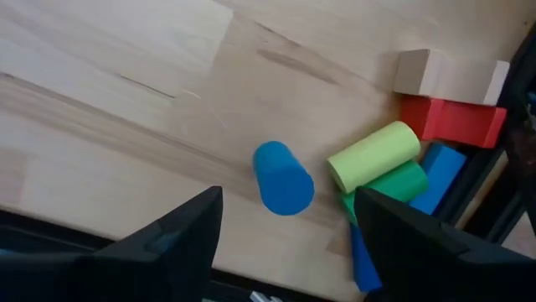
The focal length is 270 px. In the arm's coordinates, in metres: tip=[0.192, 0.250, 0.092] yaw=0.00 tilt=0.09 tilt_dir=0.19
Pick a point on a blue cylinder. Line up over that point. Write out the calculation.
Blue cylinder: pixel (283, 179)
Going straight down, the gripper lands at: (268, 128)
Gap right in the picture ≈ 0.003 m
Gap up in the picture ≈ -0.013 m
Picture right, in the arm's axes = (cos(yaw), sin(yaw)) = (cos(0.00), sin(0.00)) = (1.000, 0.000)
Picture up, in the arm's axes = (-sin(yaw), cos(yaw)) = (0.000, 1.000)
Move = gap right × picture right + gap up × picture up = 0.003 × (1.000, 0.000) + (-0.013) × (0.000, 1.000) = (0.003, -0.013) m
Goal = tip + move = (0.192, 0.250) + (0.003, -0.013) = (0.195, 0.237) m
Length of the move = √(0.003² + (-0.013)²) = 0.013 m
Lined up before moving (within 0.02 m)? 0.013 < 0.02, so yes
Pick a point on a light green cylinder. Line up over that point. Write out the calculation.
Light green cylinder: pixel (389, 147)
Going straight down, the gripper lands at: (268, 128)
Gap right in the picture ≈ 0.084 m
Gap up in the picture ≈ -0.009 m
Picture right, in the arm's axes = (cos(yaw), sin(yaw)) = (cos(0.00), sin(0.00)) = (1.000, 0.000)
Picture up, in the arm's axes = (-sin(yaw), cos(yaw)) = (0.000, 1.000)
Move = gap right × picture right + gap up × picture up = 0.084 × (1.000, 0.000) + (-0.009) × (0.000, 1.000) = (0.084, -0.009) m
Goal = tip + move = (0.192, 0.250) + (0.084, -0.009) = (0.276, 0.241) m
Length of the move = √(0.084² + (-0.009)²) = 0.084 m
Lined up before moving (within 0.02 m)? 0.084 ≥ 0.02, so no
